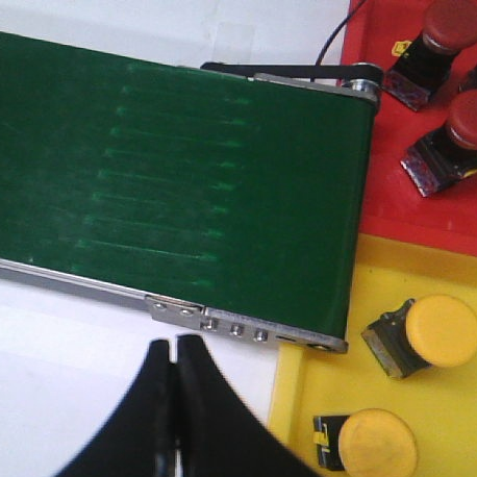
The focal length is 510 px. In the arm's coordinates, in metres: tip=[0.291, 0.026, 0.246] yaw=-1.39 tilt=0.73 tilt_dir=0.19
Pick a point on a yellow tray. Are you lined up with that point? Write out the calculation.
Yellow tray: pixel (453, 408)
Where the gripper would land if lowered vertically: (188, 413)
Error right in the image ≈ 0.167 m
Error up in the image ≈ 0.004 m
Image right, in the arm's axes = (cos(yaw), sin(yaw)) = (cos(-1.39), sin(-1.39)) = (0.180, -0.984)
Image up, in the arm's axes = (-sin(yaw), cos(yaw)) = (0.984, 0.180)
Move = error right · image right + error up · image up = 0.167 · (0.180, -0.984) + 0.004 · (0.984, 0.180) = (0.034, -0.164) m
Goal = tip + move = (0.291, 0.026) + (0.034, -0.164) = (0.325, -0.138) m
Length of the move = √(0.034² + (-0.164)²) = 0.167 m
Lined up (within 0.02 m)? 0.167 ≥ 0.02, so no
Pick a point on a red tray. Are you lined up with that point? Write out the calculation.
Red tray: pixel (460, 221)
Where the gripper would land if lowered vertically: (188, 413)
Error right in the image ≈ 0.194 m
Error up in the image ≈ 0.127 m
Image right, in the arm's axes = (cos(yaw), sin(yaw)) = (cos(-1.39), sin(-1.39)) = (0.180, -0.984)
Image up, in the arm's axes = (-sin(yaw), cos(yaw)) = (0.984, 0.180)
Move = error right · image right + error up · image up = 0.194 · (0.180, -0.984) + 0.127 · (0.984, 0.180) = (0.160, -0.168) m
Goal = tip + move = (0.291, 0.026) + (0.160, -0.168) = (0.451, -0.142) m
Length of the move = √(0.160² + (-0.168)²) = 0.232 m
Lined up (within 0.02 m)? 0.232 ≥ 0.02, so no
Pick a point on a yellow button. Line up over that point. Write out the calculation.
Yellow button: pixel (444, 335)
Where the gripper would land if lowered vertically: (188, 413)
Error right in the image ≈ 0.134 m
Error up in the image ≈ 0.036 m
Image right, in the arm's axes = (cos(yaw), sin(yaw)) = (cos(-1.39), sin(-1.39)) = (0.180, -0.984)
Image up, in the arm's axes = (-sin(yaw), cos(yaw)) = (0.984, 0.180)
Move = error right · image right + error up · image up = 0.134 · (0.180, -0.984) + 0.036 · (0.984, 0.180) = (0.060, -0.125) m
Goal = tip + move = (0.291, 0.026) + (0.060, -0.125) = (0.351, -0.099) m
Length of the move = √(0.060² + (-0.125)²) = 0.139 m
Lined up already (within 0.02 m)? 0.139 ≥ 0.02, so no
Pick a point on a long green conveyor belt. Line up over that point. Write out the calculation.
Long green conveyor belt: pixel (157, 182)
Where the gripper would land if lowered vertically: (188, 413)
Error right in the image ≈ -0.014 m
Error up in the image ≈ 0.131 m
Image right, in the arm's axes = (cos(yaw), sin(yaw)) = (cos(-1.39), sin(-1.39)) = (0.180, -0.984)
Image up, in the arm's axes = (-sin(yaw), cos(yaw)) = (0.984, 0.180)
Move = error right · image right + error up · image up = -0.014 · (0.180, -0.984) + 0.131 · (0.984, 0.180) = (0.126, 0.037) m
Goal = tip + move = (0.291, 0.026) + (0.126, 0.037) = (0.417, 0.063) m
Length of the move = √(0.126² + 0.037²) = 0.131 m
Lined up already (within 0.02 m)? 0.131 ≥ 0.02, so no
